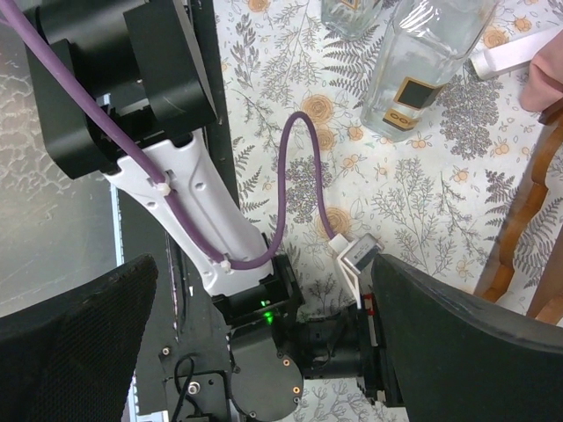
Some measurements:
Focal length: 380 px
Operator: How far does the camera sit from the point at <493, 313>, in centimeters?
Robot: 8.9 centimeters
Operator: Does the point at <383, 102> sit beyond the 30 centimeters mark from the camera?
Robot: yep
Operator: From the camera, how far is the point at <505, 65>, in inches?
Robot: 18.1 inches
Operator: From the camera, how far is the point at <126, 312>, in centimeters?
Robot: 11.5 centimeters
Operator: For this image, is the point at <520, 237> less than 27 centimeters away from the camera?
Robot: nope
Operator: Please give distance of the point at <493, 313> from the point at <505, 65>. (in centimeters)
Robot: 47.1 centimeters
